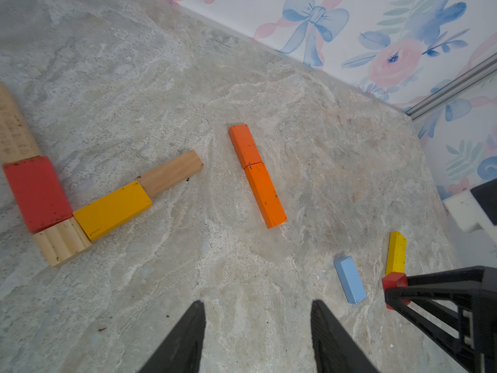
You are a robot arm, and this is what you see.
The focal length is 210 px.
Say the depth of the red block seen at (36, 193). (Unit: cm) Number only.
18.1

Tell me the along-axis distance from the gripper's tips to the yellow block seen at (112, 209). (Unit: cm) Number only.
11.2

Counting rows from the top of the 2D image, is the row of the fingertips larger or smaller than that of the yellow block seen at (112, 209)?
larger

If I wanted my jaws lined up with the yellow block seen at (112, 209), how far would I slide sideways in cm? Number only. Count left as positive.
14.3

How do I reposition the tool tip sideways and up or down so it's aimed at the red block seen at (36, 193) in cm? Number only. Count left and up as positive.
19.4, 0.4

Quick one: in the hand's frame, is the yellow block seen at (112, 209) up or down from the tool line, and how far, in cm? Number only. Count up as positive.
-2.0

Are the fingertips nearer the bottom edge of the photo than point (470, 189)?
yes

